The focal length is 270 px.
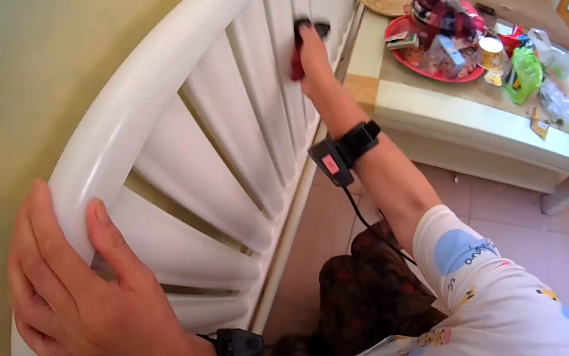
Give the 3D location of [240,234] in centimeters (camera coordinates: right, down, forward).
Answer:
(-7.2, 9.1, 42.1)

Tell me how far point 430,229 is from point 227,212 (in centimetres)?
25.8

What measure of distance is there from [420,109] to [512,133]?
0.954 ft

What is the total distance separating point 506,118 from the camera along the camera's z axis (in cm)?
54.7

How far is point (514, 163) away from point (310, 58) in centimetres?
109.7

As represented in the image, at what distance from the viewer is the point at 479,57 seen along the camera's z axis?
1.971ft

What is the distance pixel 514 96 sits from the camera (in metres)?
0.551

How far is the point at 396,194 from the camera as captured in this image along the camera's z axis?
31.3 cm

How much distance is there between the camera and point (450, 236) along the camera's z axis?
0.793ft

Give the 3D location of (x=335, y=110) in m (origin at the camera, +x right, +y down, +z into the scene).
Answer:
(0.067, -0.089, 0.340)

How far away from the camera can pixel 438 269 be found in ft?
0.774

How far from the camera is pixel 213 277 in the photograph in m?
0.362

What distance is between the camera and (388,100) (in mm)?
633

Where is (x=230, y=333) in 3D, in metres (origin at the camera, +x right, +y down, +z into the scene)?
(-0.056, 0.153, 0.228)

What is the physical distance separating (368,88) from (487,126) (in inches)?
13.66

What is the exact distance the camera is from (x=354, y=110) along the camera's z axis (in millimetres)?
333

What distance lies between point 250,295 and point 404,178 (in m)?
0.395
